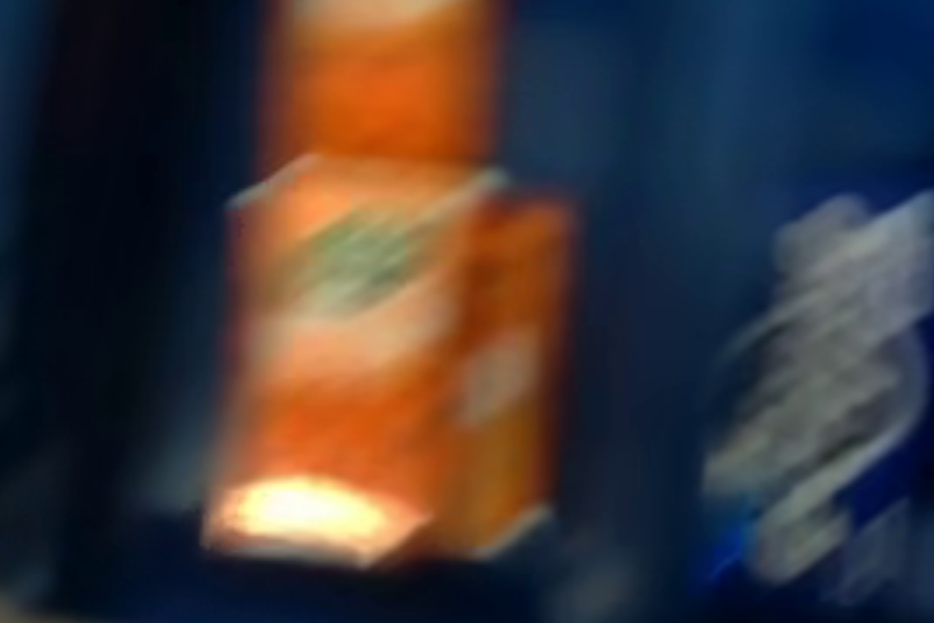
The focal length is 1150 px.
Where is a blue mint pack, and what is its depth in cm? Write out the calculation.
Pixel: (823, 358)
Edge pixels: (796, 603), (847, 190)
Size in the image = √((847 - 796)² + (603 - 190)²) = 416 px
True size ≈ 7.5 cm
Distance = focal length · true size / size in the image = 1150 · 7.5 / 416 = 20.7 cm
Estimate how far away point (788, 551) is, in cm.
20.3
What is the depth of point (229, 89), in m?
0.207
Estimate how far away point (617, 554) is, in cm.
17.1
